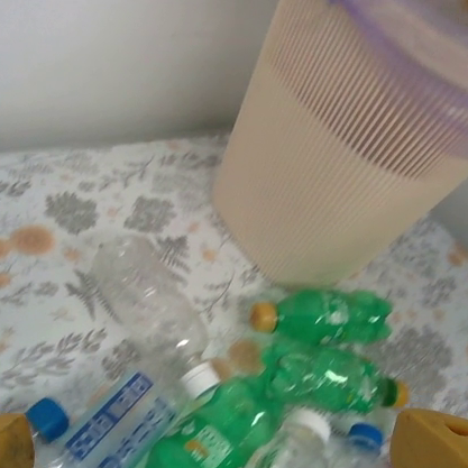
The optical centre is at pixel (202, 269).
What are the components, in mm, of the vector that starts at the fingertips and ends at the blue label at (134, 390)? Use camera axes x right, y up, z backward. -54, -56, -239
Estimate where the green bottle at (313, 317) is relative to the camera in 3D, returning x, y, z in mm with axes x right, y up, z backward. 111, -48, -443
